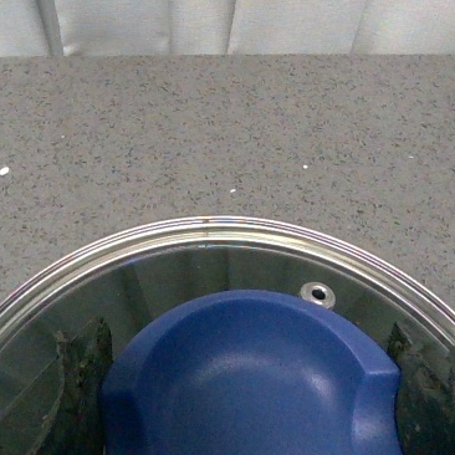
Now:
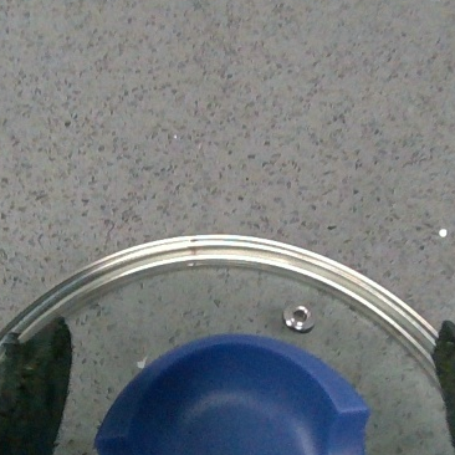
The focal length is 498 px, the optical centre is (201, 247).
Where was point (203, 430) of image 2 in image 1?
moved
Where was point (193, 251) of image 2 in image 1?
moved
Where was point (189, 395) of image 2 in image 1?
moved
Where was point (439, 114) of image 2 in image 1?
out of view
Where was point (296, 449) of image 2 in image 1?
moved
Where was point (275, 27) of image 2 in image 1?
out of view
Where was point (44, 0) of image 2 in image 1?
out of view
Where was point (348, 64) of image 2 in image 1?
out of view
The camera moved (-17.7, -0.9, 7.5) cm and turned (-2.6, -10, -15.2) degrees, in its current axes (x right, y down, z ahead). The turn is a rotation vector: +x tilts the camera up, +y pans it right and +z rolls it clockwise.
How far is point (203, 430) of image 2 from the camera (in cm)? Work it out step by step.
Same point in image 1: it moved, so can't triangulate
Depth by eye: about 9.7 cm
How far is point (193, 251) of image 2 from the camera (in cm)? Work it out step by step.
Same point in image 1: it moved, so can't triangulate
Depth by eye: about 17.5 cm
